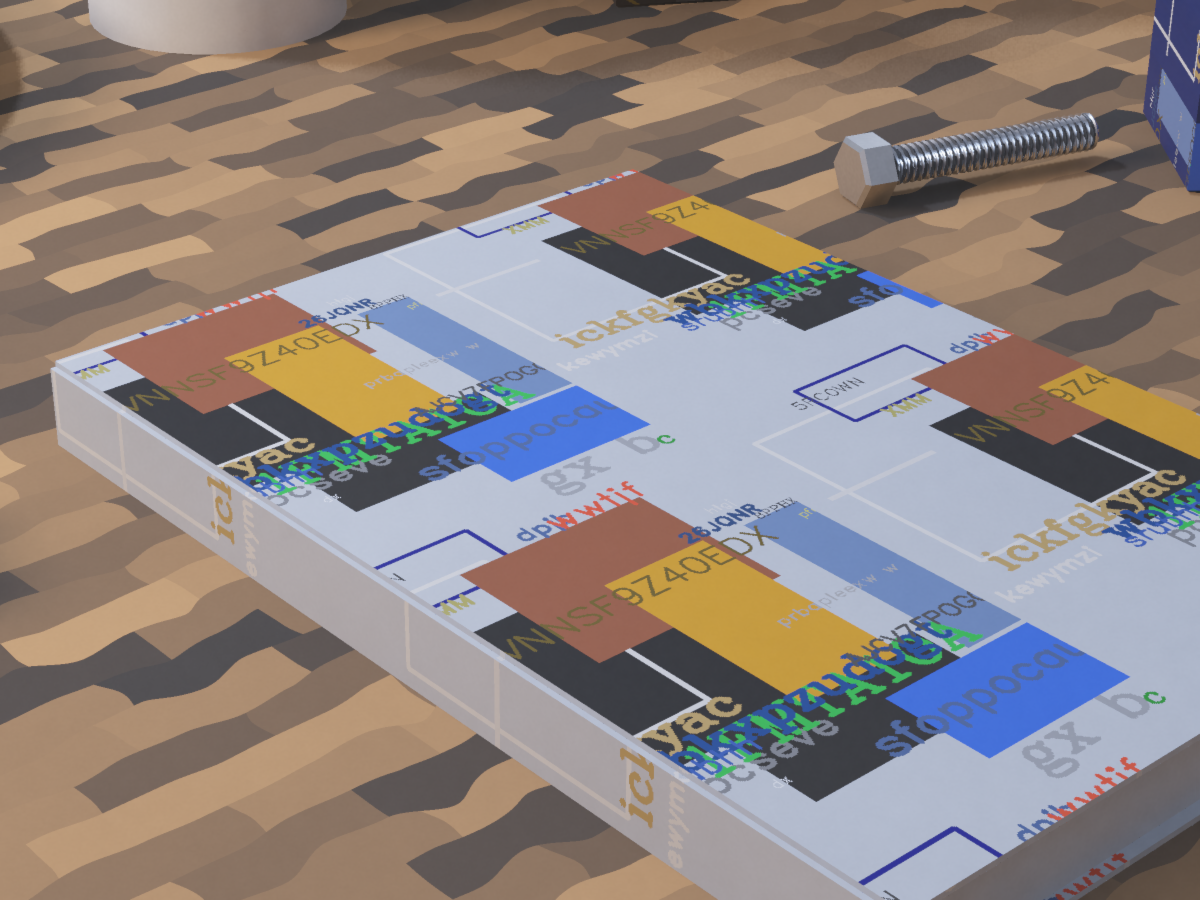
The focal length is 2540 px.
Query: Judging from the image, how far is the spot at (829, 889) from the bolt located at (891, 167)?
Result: approximately 23.0cm
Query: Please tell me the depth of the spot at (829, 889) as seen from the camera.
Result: approximately 29.2cm
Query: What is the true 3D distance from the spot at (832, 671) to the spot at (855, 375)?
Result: approximately 8.5cm
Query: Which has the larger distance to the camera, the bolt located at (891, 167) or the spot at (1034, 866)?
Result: the bolt located at (891, 167)
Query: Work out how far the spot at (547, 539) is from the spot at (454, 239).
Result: approximately 10.5cm
